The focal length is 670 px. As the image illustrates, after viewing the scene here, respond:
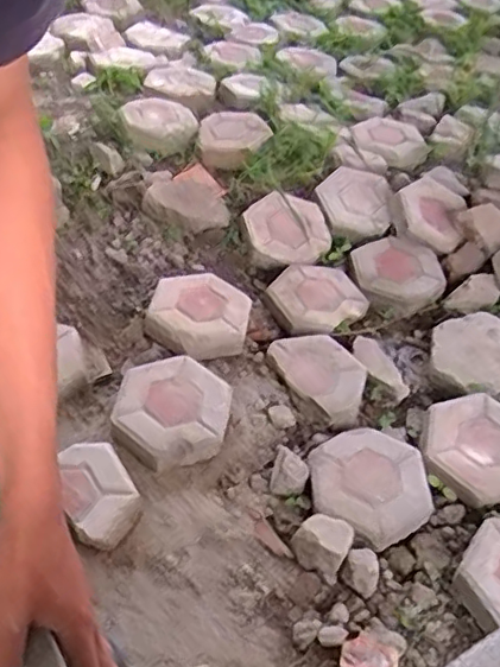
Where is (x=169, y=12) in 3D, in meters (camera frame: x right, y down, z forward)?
(-0.267, -1.062, 2.222)

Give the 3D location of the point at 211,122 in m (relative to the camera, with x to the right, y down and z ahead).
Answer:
(-0.096, -0.533, 1.702)

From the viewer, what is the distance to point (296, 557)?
106.6 centimetres

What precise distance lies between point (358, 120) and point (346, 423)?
36.65 inches

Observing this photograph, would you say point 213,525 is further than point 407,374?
No

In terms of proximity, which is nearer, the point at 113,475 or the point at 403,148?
the point at 113,475

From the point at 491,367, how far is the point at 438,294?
8.20 inches

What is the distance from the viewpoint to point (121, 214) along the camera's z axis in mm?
1535

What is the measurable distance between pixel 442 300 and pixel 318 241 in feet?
0.979

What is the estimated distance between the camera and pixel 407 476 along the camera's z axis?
114.7 centimetres

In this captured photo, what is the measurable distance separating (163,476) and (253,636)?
29.8cm

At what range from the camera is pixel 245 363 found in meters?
1.312

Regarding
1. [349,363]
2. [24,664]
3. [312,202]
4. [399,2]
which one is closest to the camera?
[24,664]

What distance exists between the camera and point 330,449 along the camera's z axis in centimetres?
116.6

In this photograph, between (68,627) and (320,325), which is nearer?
(68,627)

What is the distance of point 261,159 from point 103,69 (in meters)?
0.568

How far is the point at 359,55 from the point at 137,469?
1495mm

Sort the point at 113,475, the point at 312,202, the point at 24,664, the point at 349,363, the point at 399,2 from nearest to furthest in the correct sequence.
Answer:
the point at 24,664 < the point at 113,475 < the point at 349,363 < the point at 312,202 < the point at 399,2

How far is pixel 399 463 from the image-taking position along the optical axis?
115.9 centimetres

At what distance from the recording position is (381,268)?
145.9 centimetres

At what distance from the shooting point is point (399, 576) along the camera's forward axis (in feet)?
3.523

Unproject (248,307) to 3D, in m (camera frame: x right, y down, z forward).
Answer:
(-0.002, -0.052, 1.376)

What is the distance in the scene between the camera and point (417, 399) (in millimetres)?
1295
